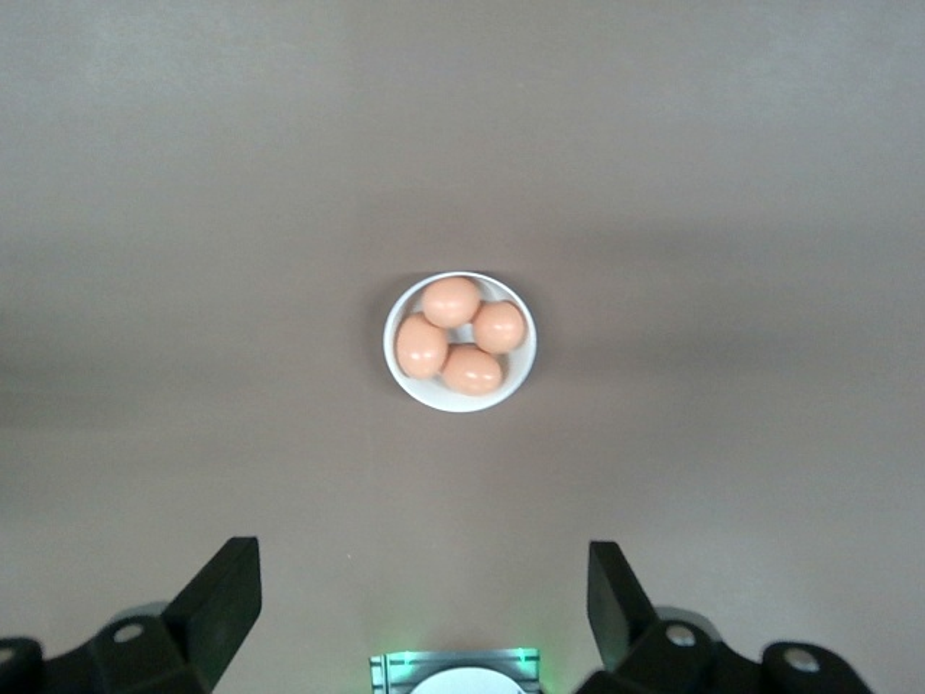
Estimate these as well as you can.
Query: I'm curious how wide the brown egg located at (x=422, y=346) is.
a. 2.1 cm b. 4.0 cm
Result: b. 4.0 cm
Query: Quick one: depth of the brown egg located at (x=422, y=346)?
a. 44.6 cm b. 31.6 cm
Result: a. 44.6 cm
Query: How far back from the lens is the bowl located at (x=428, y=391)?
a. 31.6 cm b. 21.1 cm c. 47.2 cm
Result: c. 47.2 cm
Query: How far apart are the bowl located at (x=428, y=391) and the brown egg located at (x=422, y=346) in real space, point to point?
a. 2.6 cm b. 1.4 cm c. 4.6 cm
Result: c. 4.6 cm
